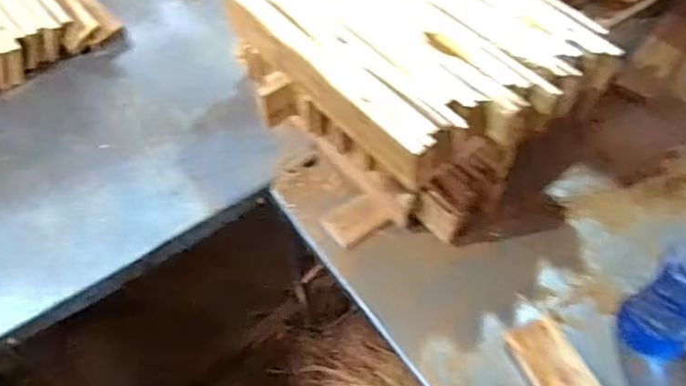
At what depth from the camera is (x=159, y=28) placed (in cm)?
130.1

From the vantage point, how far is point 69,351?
1335mm

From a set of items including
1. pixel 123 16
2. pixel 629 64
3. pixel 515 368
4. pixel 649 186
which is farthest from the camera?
pixel 123 16

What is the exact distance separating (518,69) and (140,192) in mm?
660

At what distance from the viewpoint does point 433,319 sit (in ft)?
2.908

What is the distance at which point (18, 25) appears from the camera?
3.951 feet

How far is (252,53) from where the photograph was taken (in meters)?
1.019

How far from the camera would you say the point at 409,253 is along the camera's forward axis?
37.57 inches

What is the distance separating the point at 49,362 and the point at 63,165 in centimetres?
53.2

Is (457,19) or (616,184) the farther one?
(616,184)

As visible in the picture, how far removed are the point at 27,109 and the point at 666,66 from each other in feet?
4.296

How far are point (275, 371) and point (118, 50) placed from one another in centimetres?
84.6

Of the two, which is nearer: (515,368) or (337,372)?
(515,368)

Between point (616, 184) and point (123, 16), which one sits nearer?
point (616, 184)

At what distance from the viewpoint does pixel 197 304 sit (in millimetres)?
1459

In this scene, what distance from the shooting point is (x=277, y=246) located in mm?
1496

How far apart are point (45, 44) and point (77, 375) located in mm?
737

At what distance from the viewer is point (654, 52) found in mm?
1202

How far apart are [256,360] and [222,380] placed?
95 millimetres

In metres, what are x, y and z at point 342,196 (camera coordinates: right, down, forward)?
(-0.001, 0.007, 1.004)

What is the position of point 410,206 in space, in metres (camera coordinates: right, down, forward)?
(0.109, 0.023, 0.919)

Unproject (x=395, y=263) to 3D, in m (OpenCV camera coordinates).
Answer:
(0.089, 0.118, 0.951)

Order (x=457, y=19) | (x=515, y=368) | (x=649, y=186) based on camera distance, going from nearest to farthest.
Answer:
(x=515, y=368) < (x=457, y=19) < (x=649, y=186)
